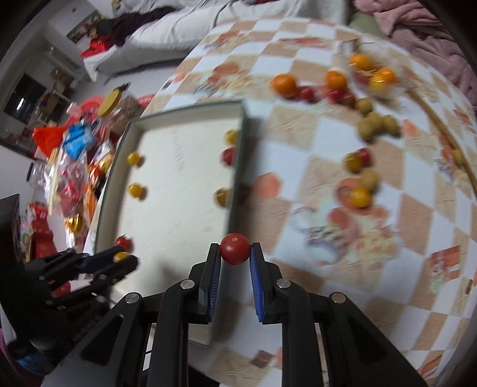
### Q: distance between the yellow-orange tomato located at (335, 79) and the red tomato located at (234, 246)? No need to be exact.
about 10 in

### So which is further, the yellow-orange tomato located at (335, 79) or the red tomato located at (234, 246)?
the yellow-orange tomato

